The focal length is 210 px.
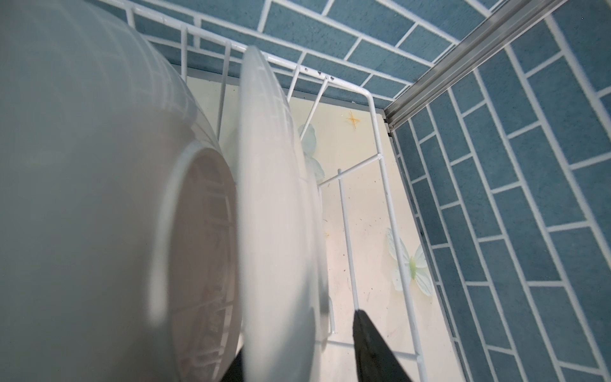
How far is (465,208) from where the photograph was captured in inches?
14.20

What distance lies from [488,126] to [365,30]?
0.229 m

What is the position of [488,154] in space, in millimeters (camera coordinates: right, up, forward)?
(272, 66, 329)

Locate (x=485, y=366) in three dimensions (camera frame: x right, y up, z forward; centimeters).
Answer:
(28.2, -25.2, 34.6)

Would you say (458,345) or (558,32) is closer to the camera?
(558,32)

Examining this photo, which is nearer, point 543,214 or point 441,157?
point 543,214

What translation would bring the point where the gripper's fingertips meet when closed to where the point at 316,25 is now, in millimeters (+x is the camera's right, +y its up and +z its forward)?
(8, 245, 161)

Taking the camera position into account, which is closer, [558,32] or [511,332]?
[558,32]

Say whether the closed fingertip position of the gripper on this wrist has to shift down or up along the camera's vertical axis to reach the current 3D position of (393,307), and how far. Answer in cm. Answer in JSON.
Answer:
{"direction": "down", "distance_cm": 8.4}

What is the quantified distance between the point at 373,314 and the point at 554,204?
26.5cm

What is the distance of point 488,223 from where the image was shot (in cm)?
33.3

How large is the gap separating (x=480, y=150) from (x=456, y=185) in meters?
0.062

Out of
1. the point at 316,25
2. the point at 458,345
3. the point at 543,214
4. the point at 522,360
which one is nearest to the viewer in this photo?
the point at 316,25

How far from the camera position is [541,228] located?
282mm

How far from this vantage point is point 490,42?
11.99 inches

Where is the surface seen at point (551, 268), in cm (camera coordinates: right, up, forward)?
(31.1, -8.1, 27.6)

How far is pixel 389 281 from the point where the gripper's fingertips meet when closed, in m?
0.238

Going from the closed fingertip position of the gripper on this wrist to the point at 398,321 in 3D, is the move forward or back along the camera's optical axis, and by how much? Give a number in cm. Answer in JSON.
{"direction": "forward", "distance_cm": 19.1}

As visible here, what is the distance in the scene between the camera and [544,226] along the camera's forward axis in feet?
0.919

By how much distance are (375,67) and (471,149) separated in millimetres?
198

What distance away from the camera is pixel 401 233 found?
0.338 meters

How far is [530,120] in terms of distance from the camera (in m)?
0.288

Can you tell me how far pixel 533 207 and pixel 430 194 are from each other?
0.143m

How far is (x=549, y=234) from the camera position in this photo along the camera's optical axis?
277mm

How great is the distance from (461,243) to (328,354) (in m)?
0.289

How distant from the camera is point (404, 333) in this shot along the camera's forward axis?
0.936 ft

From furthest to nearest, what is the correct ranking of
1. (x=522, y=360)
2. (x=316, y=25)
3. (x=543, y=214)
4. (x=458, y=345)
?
1. (x=458, y=345)
2. (x=522, y=360)
3. (x=543, y=214)
4. (x=316, y=25)
